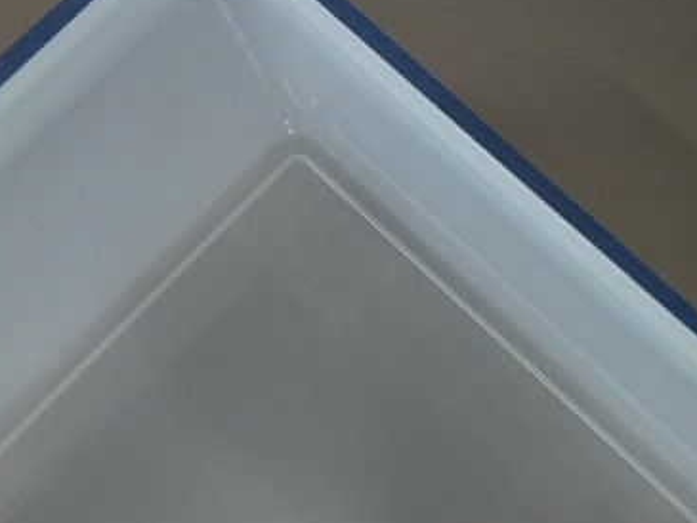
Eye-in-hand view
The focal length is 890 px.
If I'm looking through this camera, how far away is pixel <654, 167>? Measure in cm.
26.9
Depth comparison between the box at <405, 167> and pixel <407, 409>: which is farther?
pixel <407, 409>
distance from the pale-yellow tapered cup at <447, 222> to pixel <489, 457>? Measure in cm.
Not visible.
